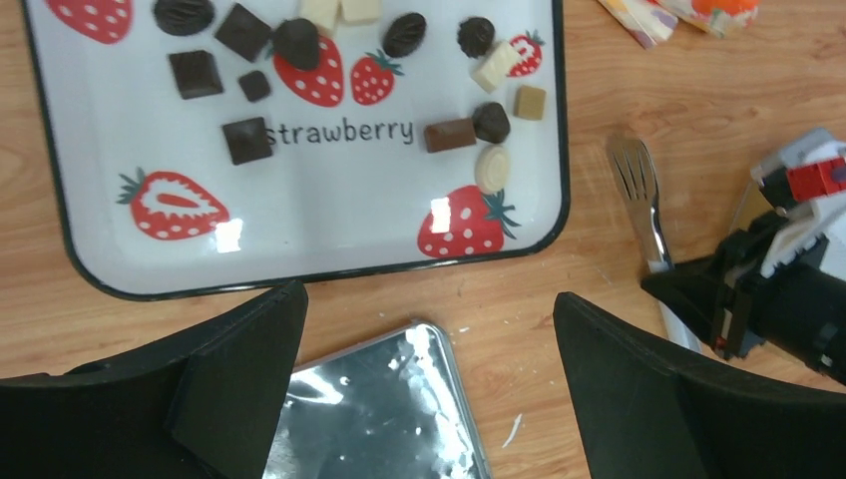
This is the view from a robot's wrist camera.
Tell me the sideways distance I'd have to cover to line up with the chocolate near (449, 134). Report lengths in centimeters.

Right 1.1 cm

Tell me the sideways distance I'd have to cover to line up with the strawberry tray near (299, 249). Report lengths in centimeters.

Left 9.7 cm

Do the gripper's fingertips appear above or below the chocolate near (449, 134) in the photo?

Below

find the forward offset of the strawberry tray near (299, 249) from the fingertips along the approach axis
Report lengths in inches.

Roughly 4.5 in

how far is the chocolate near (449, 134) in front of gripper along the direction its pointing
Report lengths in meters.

Roughly 0.184 m

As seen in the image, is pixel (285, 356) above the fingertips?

No

